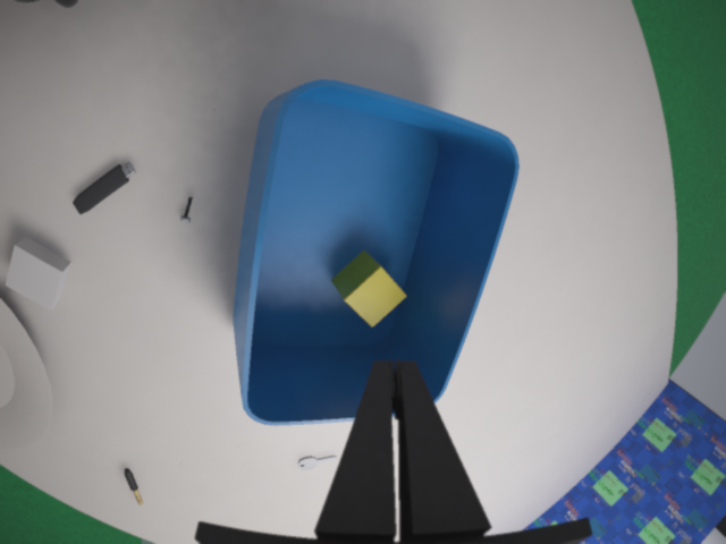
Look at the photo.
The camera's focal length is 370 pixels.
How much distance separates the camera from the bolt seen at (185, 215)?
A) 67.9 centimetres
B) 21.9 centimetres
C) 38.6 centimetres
B
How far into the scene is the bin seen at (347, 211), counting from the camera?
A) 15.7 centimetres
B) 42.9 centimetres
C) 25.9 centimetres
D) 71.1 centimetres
C
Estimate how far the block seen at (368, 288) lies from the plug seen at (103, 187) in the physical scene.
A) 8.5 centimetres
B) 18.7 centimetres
B
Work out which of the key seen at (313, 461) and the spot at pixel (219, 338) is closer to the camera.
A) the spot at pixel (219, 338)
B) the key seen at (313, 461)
A
